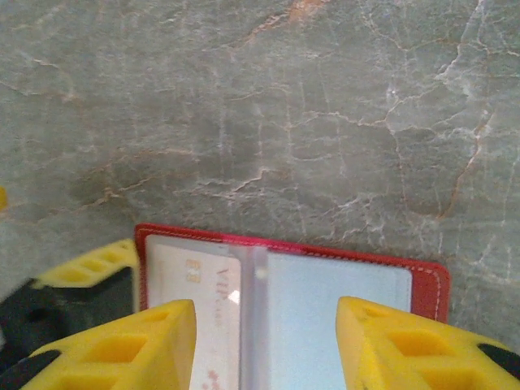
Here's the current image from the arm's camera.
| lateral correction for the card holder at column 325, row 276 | right |
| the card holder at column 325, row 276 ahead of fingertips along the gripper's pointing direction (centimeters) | 4.0 |
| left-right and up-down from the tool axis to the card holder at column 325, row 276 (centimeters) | right: 2.7, then down: 2.2 |
